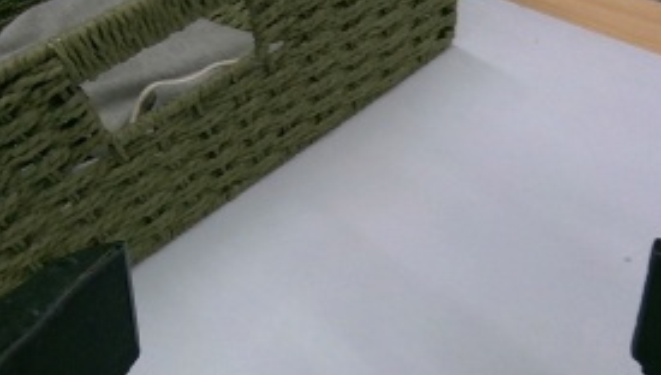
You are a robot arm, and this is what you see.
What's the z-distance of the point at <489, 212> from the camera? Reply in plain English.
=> From the look of it, the point at <489, 212> is 0.267m from the camera.
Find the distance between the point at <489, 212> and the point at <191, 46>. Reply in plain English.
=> Taking depth into account, the point at <489, 212> and the point at <191, 46> are 0.207m apart.
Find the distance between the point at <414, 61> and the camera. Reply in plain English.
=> In this image, the depth of the point at <414, 61> is roughly 0.342m.
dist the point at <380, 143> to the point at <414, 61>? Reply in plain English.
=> As the crow flies, the point at <380, 143> to the point at <414, 61> is 0.068m.
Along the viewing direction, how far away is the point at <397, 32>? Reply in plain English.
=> The depth at the point at <397, 32> is 0.317m.
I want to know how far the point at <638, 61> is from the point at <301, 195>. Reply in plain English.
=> The segment joining the point at <638, 61> and the point at <301, 195> has a length of 0.233m.
